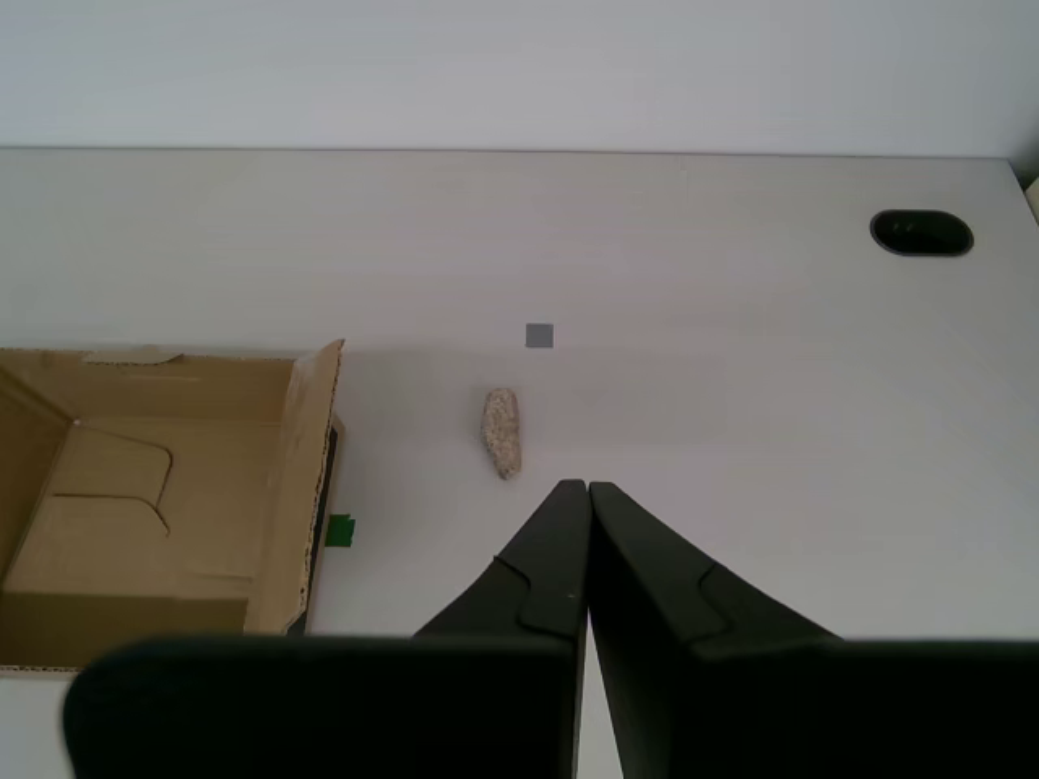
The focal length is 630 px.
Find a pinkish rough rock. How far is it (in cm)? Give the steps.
Position in the image: (499, 429)
Endpoints: (498, 390), (502, 477)
Apparent size = sqrt((502 - 498)^2 + (477 - 390)^2) = 87 px
Physical size ≈ 6.9 cm
Depth = focal length * physical size / apparent size = 630 * 6.9 / 87 = 50.0 cm
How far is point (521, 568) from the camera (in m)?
0.07
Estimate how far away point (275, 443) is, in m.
0.51
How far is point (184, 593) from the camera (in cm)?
45.0
